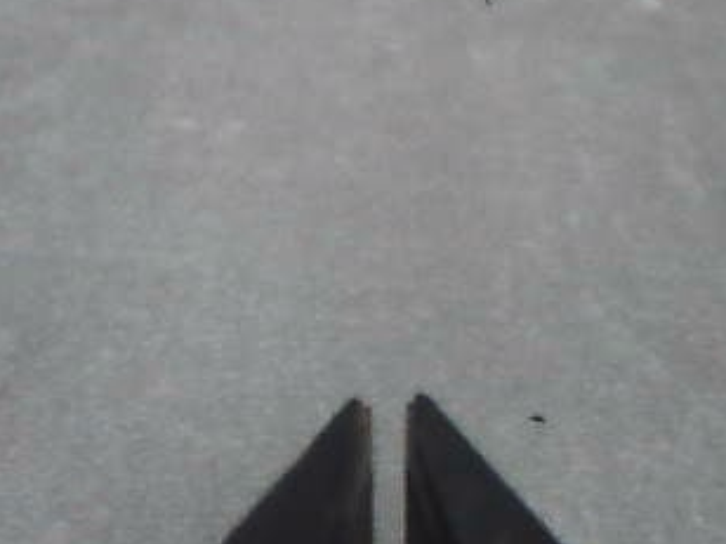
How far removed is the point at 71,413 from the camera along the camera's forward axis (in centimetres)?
27.1

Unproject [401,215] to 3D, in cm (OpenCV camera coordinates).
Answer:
(1.3, -1.8, 34.4)

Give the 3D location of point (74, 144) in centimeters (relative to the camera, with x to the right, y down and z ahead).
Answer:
(-9.6, -4.2, 35.6)

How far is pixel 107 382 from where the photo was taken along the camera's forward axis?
0.917ft

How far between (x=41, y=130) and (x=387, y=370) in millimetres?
154

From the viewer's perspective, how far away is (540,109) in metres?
0.403

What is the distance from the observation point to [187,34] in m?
0.419

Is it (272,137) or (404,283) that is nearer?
(404,283)

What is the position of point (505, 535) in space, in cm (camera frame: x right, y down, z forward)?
(1.2, 2.2, 9.2)

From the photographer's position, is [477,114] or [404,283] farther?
[477,114]

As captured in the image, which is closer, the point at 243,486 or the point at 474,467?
the point at 474,467

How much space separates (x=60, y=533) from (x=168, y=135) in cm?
15.9

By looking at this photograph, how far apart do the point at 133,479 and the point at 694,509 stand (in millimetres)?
134

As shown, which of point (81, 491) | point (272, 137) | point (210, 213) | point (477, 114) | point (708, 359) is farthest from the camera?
point (477, 114)

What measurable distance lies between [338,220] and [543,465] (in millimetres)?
107

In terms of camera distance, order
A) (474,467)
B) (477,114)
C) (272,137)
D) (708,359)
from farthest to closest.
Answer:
(477,114) → (272,137) → (708,359) → (474,467)

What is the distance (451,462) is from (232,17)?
1.163 feet

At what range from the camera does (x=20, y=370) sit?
0.918 ft

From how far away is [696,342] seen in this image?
310mm

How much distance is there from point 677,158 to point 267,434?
19.7 cm

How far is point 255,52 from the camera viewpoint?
413mm

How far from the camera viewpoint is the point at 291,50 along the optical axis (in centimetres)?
41.7

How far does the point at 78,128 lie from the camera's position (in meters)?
0.364
